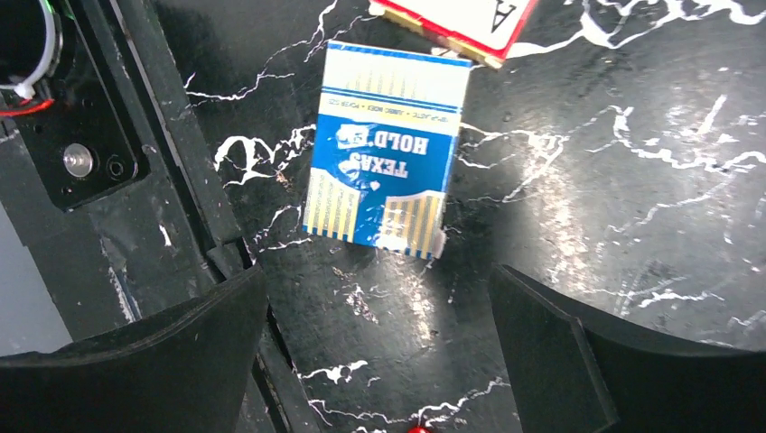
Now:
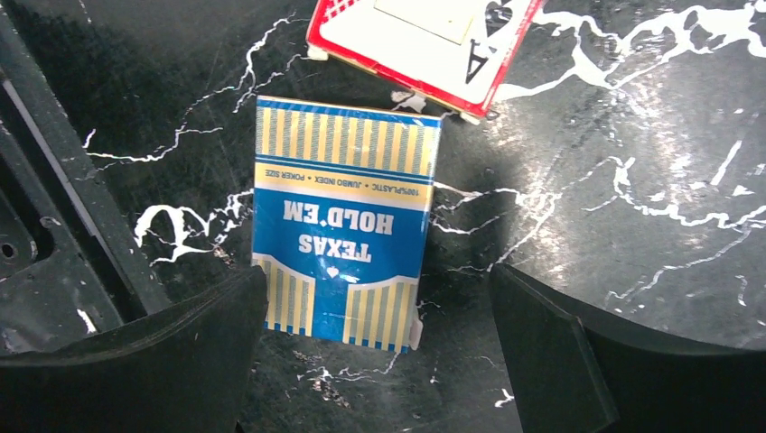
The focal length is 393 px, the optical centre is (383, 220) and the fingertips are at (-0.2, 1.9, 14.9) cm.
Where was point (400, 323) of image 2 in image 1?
[427, 232]
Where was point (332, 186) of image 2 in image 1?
[381, 113]
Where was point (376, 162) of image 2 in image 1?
[416, 94]
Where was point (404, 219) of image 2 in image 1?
[436, 142]
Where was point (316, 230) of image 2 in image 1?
[364, 149]
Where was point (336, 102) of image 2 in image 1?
[389, 47]
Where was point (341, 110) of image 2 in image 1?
[393, 52]
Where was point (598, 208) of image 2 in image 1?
[600, 150]
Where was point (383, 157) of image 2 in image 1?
[423, 90]
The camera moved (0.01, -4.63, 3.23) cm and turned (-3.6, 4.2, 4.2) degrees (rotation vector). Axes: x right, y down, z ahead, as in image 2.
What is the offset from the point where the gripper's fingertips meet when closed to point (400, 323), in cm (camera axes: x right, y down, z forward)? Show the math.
In image 1: (427, 232)
Lens distortion: small
Corrected for the turn = (427, 232) rotated by (3.6, -4.2, -4.2) degrees = (398, 205)
Disparity in y = 205 - 323 = -118 px
Pixels from centre = 205 - 220 = -15 px
Depth = (focal length * move down - pixels from centre * move ahead) / disparity = (393 * (-4.63) - (-15) * 3.23) / (-118) = (-1819.59 - (-48.45)) / (-118) = -1771.14 / (-118) = 15.0 cm
Right of the camera = (x - centre x) * depth / focal length = (400 - 383) * 15.0 / 393 = 0.6 cm
Down from the camera = (y - centre y) * depth / focal length = (323 - 220) * 15.0 / 393 = 3.9 cm
Offset = (right, down, depth) - fingertips = (0.6, 3.9, 15.0) - (-0.2, 1.9, 14.9) = (0.8, 2.0, 0.1) cm
Would the fingertips close on that exact spot? maybe
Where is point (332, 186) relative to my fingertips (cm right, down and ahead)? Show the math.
In image 1: (381, 113)
Lens distortion: small
Corrected for the turn = (381, 113) rotated by (3.6, -4.2, -4.2) degrees = (343, 87)
Disparity in y = 87 - 186 = -99 px
Pixels from centre = 87 - 220 = -133 px
Depth = (focal length * move down - pixels from centre * move ahead) / disparity = (393 * (-4.63) - (-133) * 3.23) / (-99) = (-1819.59 - (-429.59)) / (-99) = -1390 / (-99) = 14.0 cm
Right of the camera = (x - centre x) * depth / focal length = (332 - 383) * 14.0 / 393 = -1.8 cm
Down from the camera = (y - centre y) * depth / focal length = (186 - 220) * 14.0 / 393 = -1.2 cm
Offset = (right, down, depth) - fingertips = (-1.8, -1.2, 14.0) - (-0.2, 1.9, 14.9) = (-1.6, -3.1, -0.9) cm
Would the fingertips close on that exact spot? no
